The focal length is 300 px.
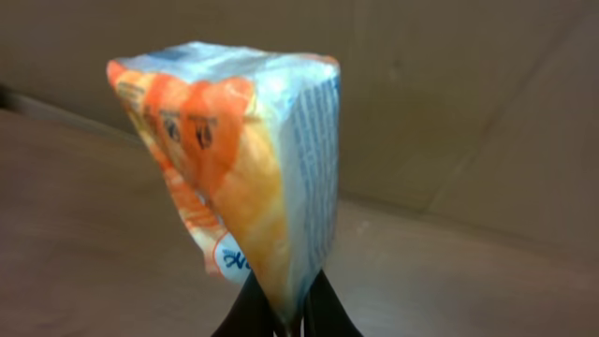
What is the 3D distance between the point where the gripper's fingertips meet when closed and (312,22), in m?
0.22

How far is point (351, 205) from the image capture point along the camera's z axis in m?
0.43

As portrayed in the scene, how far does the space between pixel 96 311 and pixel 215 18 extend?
356mm

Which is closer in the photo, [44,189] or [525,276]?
[525,276]

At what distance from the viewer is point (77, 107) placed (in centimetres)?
49.4

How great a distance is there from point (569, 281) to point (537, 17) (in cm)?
33.9

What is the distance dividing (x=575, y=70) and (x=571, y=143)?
0.281ft

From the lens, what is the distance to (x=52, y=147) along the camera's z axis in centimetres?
49.3

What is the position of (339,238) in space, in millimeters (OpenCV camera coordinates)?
(56, 94, 403)

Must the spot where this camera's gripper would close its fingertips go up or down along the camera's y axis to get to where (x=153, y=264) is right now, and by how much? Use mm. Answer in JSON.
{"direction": "down", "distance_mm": 90}

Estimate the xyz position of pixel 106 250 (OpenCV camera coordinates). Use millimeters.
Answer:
(-251, 110, 396)

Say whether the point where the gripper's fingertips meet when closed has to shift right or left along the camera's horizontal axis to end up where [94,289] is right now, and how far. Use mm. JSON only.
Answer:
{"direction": "left", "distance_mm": 248}

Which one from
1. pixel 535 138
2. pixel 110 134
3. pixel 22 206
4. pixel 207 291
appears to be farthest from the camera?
pixel 110 134

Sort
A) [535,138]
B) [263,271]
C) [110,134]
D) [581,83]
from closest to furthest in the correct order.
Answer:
[263,271]
[581,83]
[535,138]
[110,134]

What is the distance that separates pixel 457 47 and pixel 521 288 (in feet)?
1.02

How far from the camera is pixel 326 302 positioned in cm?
6.8

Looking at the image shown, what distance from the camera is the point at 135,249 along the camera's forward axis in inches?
15.61

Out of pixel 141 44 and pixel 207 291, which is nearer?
pixel 141 44

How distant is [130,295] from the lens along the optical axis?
365 mm

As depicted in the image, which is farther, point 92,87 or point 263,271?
point 92,87

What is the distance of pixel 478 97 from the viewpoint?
0.873 ft

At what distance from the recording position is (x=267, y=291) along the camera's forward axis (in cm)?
7.2

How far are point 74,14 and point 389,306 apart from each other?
19.07 inches

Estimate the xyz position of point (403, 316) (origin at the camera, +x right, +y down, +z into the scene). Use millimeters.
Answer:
(124, 174, 350)

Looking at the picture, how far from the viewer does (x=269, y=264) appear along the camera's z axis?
0.212 feet

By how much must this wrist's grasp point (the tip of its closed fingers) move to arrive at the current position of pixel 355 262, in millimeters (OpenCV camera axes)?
(74, 86, 290)

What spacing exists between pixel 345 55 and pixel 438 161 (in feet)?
0.55
